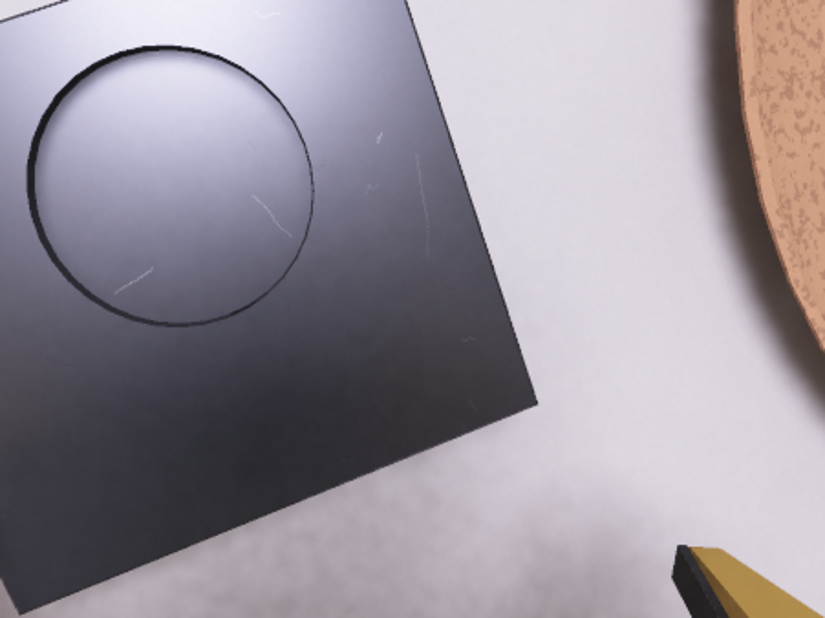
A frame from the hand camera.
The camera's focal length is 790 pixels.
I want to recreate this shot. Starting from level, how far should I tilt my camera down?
76°.
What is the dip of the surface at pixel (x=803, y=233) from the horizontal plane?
26°.
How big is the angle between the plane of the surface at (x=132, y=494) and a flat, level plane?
0°.
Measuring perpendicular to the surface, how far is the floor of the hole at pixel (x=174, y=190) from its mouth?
0.4cm.
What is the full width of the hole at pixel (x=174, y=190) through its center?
3.6cm.
